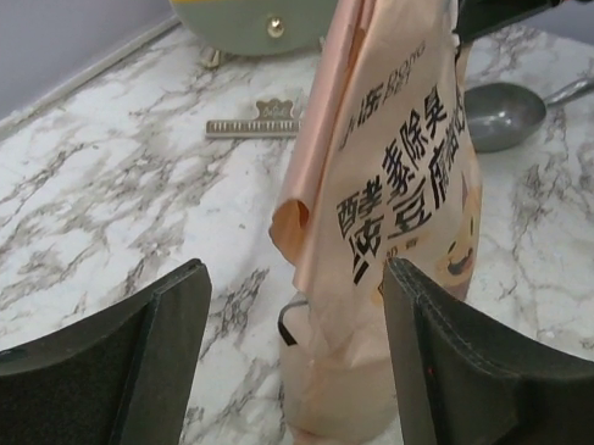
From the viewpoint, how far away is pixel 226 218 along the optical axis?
1.453 feet

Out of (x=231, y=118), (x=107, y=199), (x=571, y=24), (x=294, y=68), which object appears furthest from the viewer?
(x=571, y=24)

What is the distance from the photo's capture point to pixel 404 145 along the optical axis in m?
0.20

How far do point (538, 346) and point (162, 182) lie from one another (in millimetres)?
433

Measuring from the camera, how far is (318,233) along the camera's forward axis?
0.16 metres

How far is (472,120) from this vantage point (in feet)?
1.76

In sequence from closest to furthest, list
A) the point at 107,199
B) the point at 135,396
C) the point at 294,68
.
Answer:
the point at 135,396, the point at 107,199, the point at 294,68

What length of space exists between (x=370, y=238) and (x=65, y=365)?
5.50 inches

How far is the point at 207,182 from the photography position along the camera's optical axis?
18.61 inches

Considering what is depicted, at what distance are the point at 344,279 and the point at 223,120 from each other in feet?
1.27

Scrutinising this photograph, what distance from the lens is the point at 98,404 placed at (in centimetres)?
7.5

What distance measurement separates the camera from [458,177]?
0.784 ft

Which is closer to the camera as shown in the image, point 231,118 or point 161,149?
point 161,149

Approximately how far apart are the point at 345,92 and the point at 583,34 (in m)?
0.69

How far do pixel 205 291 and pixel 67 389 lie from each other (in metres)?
0.08

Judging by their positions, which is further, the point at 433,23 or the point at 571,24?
the point at 571,24

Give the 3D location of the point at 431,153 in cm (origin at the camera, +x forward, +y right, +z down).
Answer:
(21.4, 6.1, -3.2)

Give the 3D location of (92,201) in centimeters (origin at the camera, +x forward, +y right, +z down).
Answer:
(45.6, -19.2, -2.0)

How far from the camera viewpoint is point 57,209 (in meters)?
0.45

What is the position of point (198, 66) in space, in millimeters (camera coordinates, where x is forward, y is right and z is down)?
(601, -124, -197)

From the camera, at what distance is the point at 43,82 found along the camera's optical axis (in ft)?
1.86

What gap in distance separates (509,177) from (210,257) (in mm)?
309

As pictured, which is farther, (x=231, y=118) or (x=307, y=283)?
(x=231, y=118)
